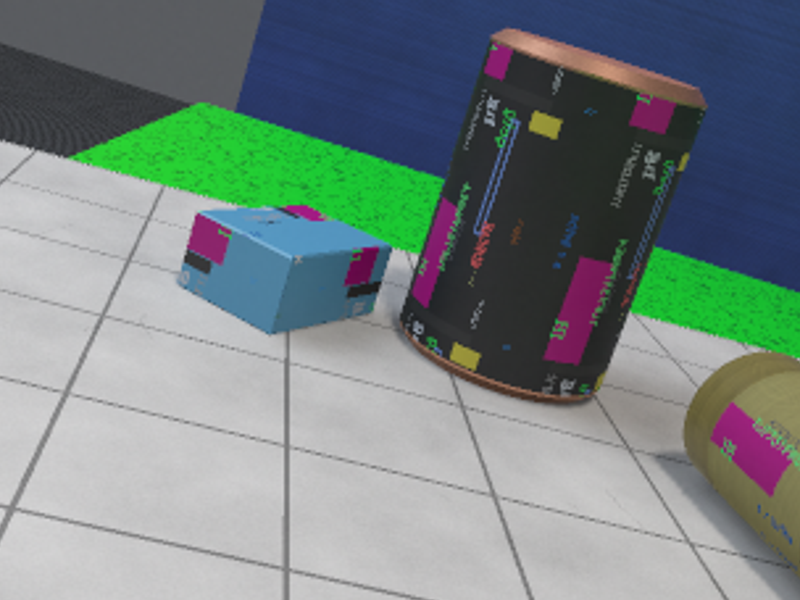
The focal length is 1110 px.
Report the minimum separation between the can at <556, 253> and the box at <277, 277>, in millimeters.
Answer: 10 mm.
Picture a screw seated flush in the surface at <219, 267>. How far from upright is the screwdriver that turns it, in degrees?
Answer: 90°.
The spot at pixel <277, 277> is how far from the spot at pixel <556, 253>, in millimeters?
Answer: 87 mm.
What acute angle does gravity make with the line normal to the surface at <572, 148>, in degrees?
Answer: 90°.
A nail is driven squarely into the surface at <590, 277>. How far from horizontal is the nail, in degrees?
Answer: 0°.
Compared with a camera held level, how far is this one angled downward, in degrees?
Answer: 17°.
